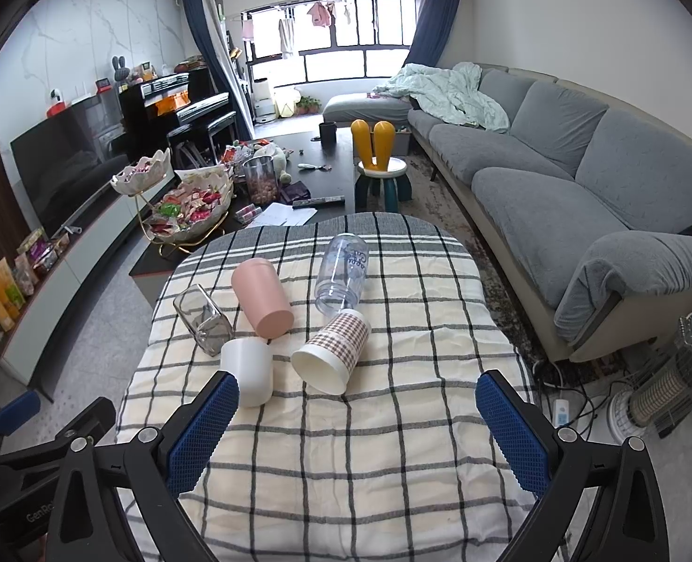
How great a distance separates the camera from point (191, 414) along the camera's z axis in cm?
7.5

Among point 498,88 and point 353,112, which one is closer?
point 498,88

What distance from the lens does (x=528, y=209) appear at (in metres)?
0.773

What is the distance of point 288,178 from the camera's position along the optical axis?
3.171 ft

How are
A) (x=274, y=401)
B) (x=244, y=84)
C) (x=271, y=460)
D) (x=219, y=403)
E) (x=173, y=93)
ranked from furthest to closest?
(x=244, y=84) → (x=173, y=93) → (x=274, y=401) → (x=271, y=460) → (x=219, y=403)

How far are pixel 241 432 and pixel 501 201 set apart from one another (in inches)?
39.17

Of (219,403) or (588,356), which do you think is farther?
(588,356)

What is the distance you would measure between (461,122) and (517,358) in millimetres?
1728

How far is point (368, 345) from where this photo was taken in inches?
15.09

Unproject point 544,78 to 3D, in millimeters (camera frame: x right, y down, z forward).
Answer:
(1361, -1445, 1274)

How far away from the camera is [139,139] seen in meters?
1.814

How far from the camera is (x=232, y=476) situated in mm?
257

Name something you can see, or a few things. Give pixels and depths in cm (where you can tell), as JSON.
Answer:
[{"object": "pink cup", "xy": [262, 296], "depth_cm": 38.3}, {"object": "heater", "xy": [667, 391]}, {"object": "checked cloth", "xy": [353, 461], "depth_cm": 27.0}, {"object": "grey sofa", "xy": [564, 166], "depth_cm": 111.2}, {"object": "square glass cup", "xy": [203, 319]}, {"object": "plaid paper cup", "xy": [332, 351], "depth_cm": 30.6}]

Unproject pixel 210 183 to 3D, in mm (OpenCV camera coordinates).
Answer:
(-433, -312, 813)

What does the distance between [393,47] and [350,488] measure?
16.696ft

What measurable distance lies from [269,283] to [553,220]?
83.3cm

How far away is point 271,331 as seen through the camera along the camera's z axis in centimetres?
38.9

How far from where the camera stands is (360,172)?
1.468m
